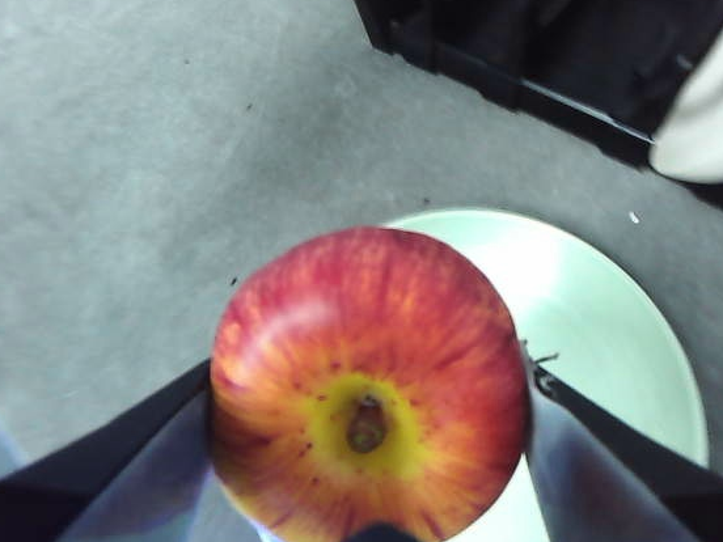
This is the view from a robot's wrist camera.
Could you estimate how far the apple at (x=368, y=401) is from the camera?

Close to 113 mm.

Could you estimate how far the spot at pixel (x=219, y=499) is from the camera?

Close to 303 mm.

Could you estimate how far the spot at pixel (x=588, y=202) is from the camera?

Close to 307 mm.

